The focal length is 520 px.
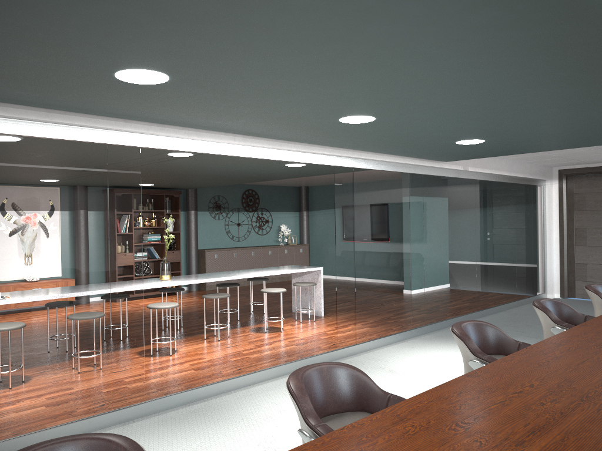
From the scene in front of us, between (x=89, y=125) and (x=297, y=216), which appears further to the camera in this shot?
(x=297, y=216)

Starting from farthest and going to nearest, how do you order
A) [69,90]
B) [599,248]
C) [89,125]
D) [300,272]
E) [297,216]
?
[297,216], [599,248], [300,272], [89,125], [69,90]

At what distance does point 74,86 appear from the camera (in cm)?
260

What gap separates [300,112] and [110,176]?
53.0 inches

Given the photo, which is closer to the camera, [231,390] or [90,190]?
[90,190]

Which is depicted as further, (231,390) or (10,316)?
(231,390)

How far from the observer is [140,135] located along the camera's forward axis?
3.62 metres

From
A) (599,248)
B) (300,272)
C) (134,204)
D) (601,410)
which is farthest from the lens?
(599,248)

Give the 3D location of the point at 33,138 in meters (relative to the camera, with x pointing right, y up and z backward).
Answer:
(-1.62, 0.52, -3.15)

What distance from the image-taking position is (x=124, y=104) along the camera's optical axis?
301 cm

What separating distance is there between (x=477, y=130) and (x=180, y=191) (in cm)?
691

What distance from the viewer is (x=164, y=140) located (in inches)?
148

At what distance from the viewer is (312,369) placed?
204 centimetres

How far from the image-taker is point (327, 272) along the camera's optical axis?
12449 millimetres

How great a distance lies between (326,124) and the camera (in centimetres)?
375

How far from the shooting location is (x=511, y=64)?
7.75 feet

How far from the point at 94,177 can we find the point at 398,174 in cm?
341

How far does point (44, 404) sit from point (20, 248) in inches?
38.1

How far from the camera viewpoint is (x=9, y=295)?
3.05 metres

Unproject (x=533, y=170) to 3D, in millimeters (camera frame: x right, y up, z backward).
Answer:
(3642, 870, -8166)

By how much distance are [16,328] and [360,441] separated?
245 centimetres

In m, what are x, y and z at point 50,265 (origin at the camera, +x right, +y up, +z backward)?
(-1.54, -0.24, -3.21)

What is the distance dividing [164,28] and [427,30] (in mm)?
956
